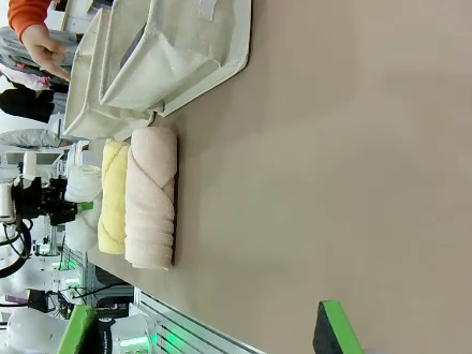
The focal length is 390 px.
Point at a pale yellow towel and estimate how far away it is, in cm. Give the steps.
Pixel: (114, 162)
Endpoints: (110, 253), (114, 141)
Apparent span = √((114 - 110)² + (253 - 141)²) = 112 px
Physical span ≈ 21.4 cm
Distance = focal length × physical span / apparent span = 390 × 21.4 / 112 = 74.5 cm
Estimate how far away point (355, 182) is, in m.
0.30
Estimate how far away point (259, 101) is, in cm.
41.9
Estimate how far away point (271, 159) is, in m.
0.39
